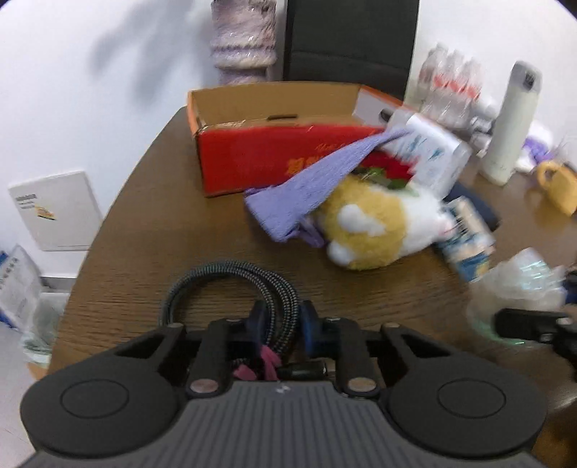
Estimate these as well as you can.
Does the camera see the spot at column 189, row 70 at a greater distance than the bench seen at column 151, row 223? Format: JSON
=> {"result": true}
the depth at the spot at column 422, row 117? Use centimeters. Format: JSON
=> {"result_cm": 22}
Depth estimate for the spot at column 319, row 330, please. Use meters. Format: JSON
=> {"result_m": 0.10}
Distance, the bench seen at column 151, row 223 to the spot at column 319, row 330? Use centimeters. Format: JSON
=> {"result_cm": 20}
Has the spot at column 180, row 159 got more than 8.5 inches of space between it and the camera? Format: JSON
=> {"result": true}
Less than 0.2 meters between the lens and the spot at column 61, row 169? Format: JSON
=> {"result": false}
